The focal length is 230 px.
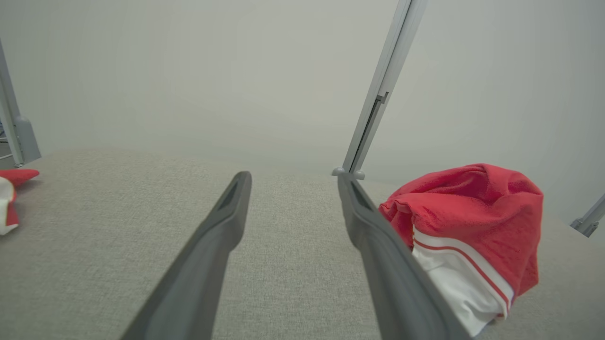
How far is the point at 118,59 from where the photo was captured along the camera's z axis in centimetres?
59.0

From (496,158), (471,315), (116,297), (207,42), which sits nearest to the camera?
(116,297)

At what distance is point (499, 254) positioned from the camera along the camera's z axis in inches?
7.84

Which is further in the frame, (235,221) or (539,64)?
(539,64)

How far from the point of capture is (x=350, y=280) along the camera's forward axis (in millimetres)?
234

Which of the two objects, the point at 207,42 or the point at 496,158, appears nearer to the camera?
the point at 207,42

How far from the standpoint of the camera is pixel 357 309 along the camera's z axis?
0.21 meters

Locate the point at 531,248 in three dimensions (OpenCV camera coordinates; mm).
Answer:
(201, 74, 192)

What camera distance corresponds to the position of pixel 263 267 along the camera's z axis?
22.9 centimetres

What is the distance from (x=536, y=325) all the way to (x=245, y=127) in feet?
2.24

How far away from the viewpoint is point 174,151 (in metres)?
0.71

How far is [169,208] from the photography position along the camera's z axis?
27.7cm

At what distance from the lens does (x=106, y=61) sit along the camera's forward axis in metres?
0.59

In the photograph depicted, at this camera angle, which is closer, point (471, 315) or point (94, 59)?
point (471, 315)

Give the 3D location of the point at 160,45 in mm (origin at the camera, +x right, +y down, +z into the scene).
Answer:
(-360, -303, 580)

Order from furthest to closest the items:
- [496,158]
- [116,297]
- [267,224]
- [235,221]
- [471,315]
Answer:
[496,158], [267,224], [471,315], [116,297], [235,221]

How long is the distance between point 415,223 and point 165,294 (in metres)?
0.22

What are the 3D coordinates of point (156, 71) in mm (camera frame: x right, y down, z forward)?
(-387, -246, 607)

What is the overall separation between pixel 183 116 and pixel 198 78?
0.12 meters

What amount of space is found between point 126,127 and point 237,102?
0.34 metres

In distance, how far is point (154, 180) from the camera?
0.33 metres

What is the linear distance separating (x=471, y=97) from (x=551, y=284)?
0.56m

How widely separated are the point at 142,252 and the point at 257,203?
14.2 cm
